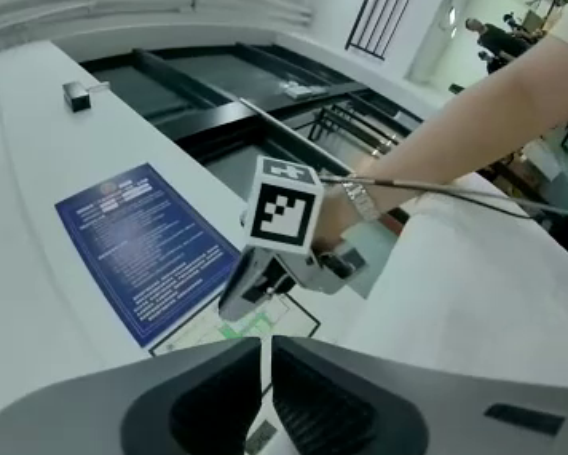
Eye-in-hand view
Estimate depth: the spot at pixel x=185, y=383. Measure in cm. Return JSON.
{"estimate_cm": 6.1}

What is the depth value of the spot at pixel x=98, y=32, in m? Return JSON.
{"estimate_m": 1.651}

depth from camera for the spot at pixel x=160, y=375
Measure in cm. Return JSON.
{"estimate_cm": 6.2}

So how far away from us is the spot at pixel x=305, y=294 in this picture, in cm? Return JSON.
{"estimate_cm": 57.1}

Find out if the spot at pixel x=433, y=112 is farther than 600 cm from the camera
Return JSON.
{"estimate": false}

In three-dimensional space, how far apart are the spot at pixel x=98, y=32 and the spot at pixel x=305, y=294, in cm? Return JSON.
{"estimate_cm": 312.0}

